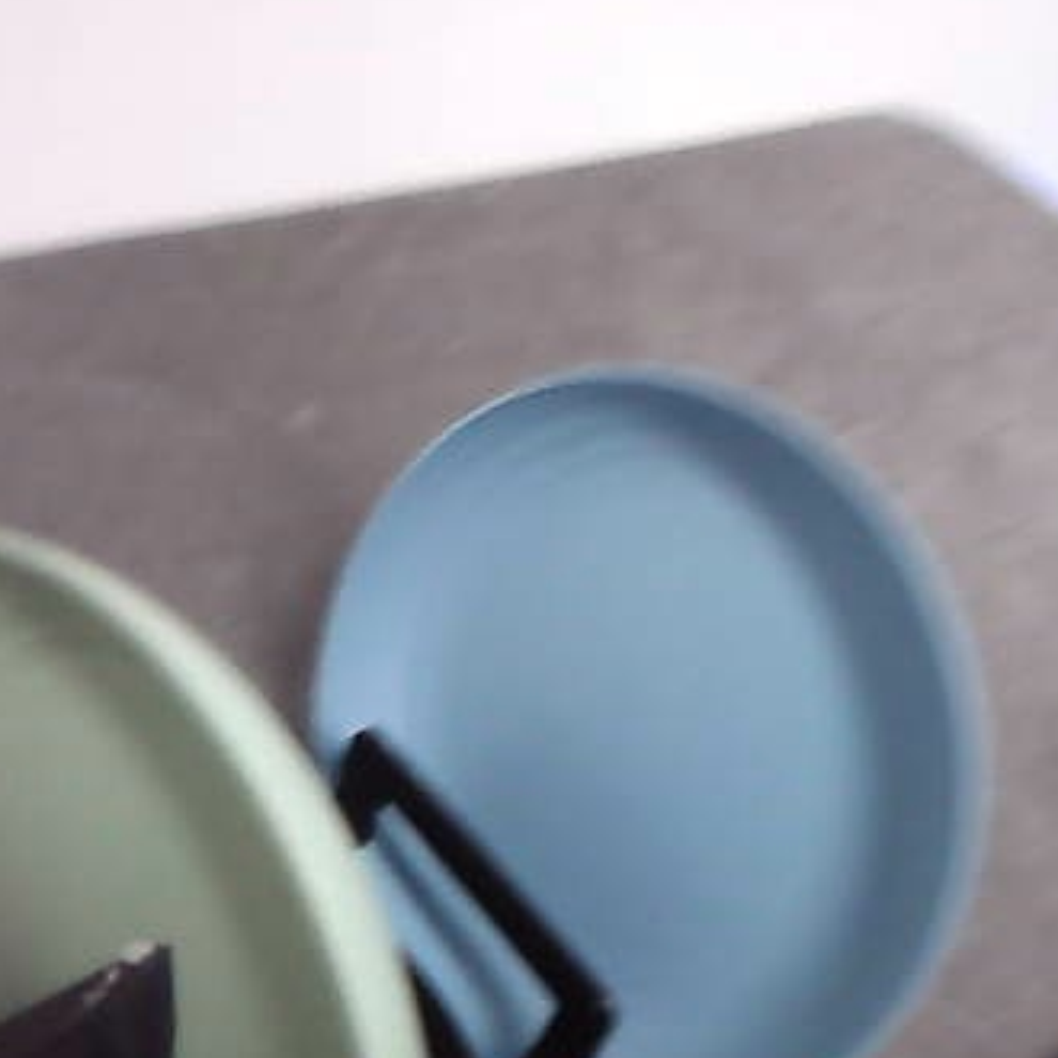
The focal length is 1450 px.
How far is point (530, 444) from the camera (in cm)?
39.2
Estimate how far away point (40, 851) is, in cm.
30.4
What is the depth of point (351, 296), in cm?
67.7
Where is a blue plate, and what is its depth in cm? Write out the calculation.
Location: (652, 636)
Opposite edges: (462, 425), (883, 1030)
Apparent size = √((883 − 462)² + (1030 − 425)²) = 737 px
Actual size ≈ 19.2 cm
Depth = focal length × actual size / apparent size = 1450 × 19.2 / 737 = 37.8 cm
